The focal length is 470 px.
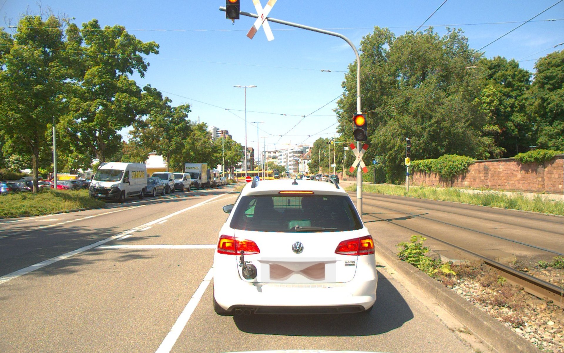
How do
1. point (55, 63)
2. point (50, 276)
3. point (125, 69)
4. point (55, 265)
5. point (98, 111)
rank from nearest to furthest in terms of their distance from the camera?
point (50, 276), point (55, 265), point (55, 63), point (98, 111), point (125, 69)

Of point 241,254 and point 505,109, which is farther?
point 505,109

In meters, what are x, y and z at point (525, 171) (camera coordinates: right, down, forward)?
(14.11, -0.14, 28.08)

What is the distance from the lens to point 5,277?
23.2ft

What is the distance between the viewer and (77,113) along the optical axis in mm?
30551

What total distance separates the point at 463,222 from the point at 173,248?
7.93 m

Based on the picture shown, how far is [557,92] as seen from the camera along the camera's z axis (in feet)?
253

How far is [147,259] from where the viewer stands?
8605 millimetres

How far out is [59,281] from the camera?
6748 millimetres

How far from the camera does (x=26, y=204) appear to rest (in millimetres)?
21368

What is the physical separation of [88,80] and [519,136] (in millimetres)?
71065

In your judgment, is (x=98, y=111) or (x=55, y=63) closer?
(x=55, y=63)

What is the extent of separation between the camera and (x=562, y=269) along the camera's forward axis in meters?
7.70

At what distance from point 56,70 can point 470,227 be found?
21329mm

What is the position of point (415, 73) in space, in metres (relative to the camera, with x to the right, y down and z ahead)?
(14.52, -10.74, 53.52)

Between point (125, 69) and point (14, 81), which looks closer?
point (14, 81)

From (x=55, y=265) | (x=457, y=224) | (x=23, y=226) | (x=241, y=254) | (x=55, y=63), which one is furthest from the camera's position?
(x=55, y=63)

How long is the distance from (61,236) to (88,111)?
24.1 metres

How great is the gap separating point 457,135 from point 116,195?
3779cm

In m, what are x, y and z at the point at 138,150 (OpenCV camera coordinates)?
(-13.87, -2.07, 44.31)

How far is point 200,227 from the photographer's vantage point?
13.9m

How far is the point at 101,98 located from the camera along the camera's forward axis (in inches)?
1352

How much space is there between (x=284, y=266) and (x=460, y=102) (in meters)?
50.6
